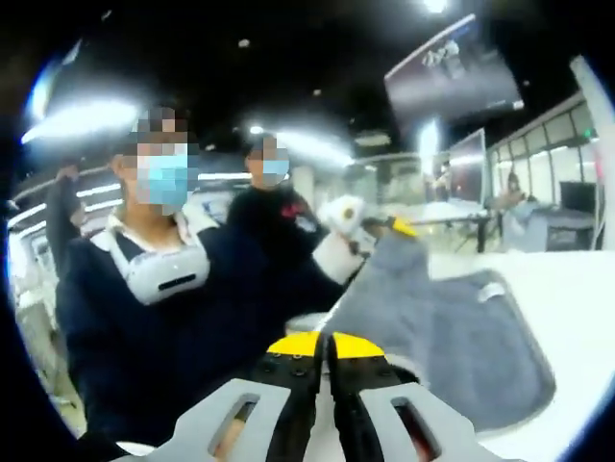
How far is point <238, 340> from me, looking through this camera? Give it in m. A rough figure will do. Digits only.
0.31
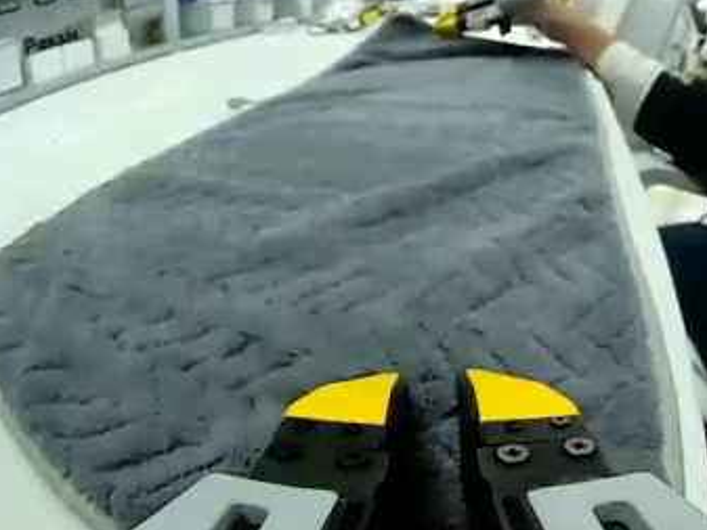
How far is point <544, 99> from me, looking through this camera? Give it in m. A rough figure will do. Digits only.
0.36
